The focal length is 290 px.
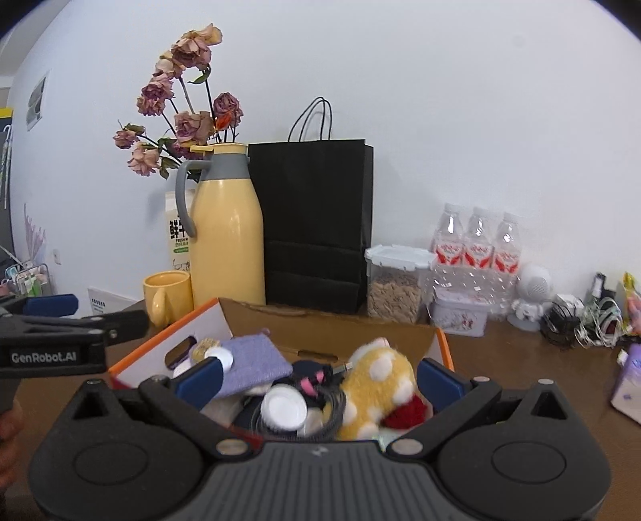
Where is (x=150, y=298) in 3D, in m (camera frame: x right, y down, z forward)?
(-0.302, 0.015, 0.469)

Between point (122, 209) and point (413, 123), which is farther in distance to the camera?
point (122, 209)

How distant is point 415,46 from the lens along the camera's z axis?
457 mm

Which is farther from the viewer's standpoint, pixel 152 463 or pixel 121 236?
pixel 121 236

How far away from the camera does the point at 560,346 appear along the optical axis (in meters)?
0.434

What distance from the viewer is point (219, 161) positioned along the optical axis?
0.439 metres

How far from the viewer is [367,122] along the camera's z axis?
1.819ft

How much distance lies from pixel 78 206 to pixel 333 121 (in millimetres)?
1153

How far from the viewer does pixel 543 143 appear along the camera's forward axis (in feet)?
1.441

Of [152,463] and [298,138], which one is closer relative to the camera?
[152,463]

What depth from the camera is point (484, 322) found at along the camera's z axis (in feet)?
1.575

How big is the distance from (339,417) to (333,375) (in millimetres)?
54

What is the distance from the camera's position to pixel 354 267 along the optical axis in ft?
1.781

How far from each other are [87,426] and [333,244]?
51.5 centimetres

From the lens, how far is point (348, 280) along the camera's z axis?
553 millimetres

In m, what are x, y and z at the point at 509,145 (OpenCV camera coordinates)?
(0.390, -0.297, 0.471)

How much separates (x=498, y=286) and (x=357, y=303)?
11.45 inches

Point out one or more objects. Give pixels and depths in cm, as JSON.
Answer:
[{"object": "plush toy", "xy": [376, 385], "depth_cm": 25.0}]
